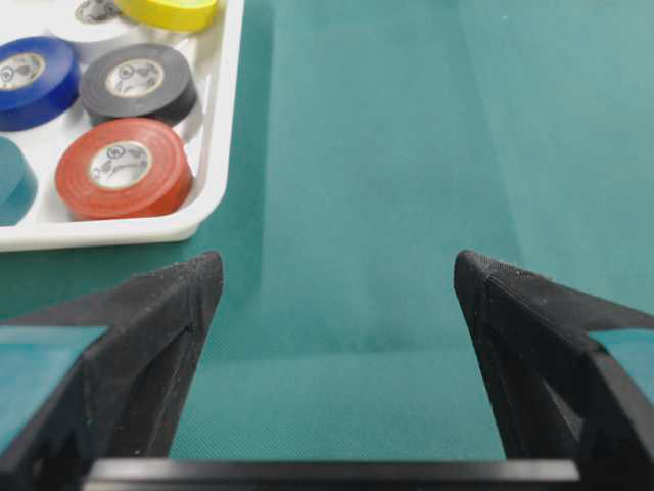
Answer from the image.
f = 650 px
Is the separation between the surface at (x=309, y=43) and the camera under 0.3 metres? No
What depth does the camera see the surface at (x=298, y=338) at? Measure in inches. About 12.5 inches from the camera.
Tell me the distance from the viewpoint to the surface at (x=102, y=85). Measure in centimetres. Close to 41.2 centimetres.
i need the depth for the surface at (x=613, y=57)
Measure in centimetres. Estimated at 42.3 centimetres.
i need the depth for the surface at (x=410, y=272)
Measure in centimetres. Around 33.7 centimetres.
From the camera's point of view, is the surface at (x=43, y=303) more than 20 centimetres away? Yes
